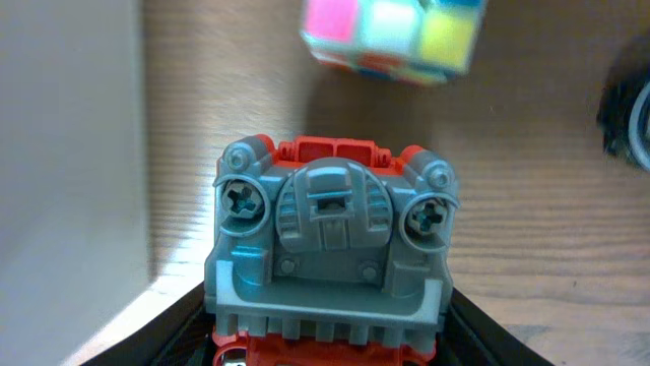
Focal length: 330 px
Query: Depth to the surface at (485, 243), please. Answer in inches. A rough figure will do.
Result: 7
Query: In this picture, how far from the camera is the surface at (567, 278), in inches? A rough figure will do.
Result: 7
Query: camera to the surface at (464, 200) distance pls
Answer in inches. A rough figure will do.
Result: 7
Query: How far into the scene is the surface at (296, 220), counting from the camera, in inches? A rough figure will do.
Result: 3
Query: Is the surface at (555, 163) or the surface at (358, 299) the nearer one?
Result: surface at (358, 299)
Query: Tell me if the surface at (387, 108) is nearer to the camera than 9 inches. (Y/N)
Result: Y
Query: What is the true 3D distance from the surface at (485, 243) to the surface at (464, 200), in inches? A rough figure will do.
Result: 1
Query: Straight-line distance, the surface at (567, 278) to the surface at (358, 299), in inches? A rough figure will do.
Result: 7
